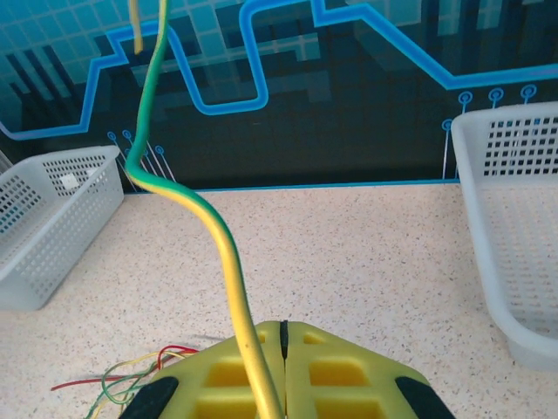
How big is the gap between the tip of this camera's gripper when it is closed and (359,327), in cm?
31.7

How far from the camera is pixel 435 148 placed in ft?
1.71

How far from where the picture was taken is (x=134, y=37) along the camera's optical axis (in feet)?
1.68

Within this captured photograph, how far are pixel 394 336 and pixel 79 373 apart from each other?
15.02 inches

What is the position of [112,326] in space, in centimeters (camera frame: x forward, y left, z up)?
(46.3, 23.0, -15.5)

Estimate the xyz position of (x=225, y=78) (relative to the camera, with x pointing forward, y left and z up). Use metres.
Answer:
(0.524, 0.085, 0.208)

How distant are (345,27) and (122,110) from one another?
1.343 ft

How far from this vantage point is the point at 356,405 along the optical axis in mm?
59

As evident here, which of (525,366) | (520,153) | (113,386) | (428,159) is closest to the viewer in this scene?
(525,366)

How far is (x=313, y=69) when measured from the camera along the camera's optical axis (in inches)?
19.06

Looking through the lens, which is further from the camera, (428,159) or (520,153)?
(428,159)

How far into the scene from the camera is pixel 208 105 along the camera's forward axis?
1.845ft

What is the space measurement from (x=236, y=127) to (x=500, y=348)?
1.549 ft

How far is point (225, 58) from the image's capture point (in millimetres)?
503

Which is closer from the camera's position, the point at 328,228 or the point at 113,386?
the point at 113,386

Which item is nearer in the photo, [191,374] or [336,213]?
[191,374]

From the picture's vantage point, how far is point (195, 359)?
0.07 meters

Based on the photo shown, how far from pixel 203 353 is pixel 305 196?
0.51 m

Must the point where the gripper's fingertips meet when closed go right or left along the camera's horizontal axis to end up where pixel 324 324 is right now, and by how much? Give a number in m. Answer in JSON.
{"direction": "right", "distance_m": 0.050}

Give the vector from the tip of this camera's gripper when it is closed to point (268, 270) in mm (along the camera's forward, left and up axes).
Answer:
(383, 18, -45)

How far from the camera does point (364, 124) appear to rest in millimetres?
523

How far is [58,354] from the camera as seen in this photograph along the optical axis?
1.471 ft

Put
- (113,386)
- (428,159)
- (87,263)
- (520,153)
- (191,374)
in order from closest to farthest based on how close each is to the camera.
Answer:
(191,374)
(113,386)
(520,153)
(428,159)
(87,263)

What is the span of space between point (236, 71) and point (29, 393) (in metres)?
0.51

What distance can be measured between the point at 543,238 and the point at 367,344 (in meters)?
0.25

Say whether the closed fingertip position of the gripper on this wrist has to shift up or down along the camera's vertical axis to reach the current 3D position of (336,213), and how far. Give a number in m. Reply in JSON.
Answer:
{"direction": "up", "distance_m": 0.034}

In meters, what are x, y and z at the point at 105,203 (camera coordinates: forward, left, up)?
(0.638, 0.328, 0.017)
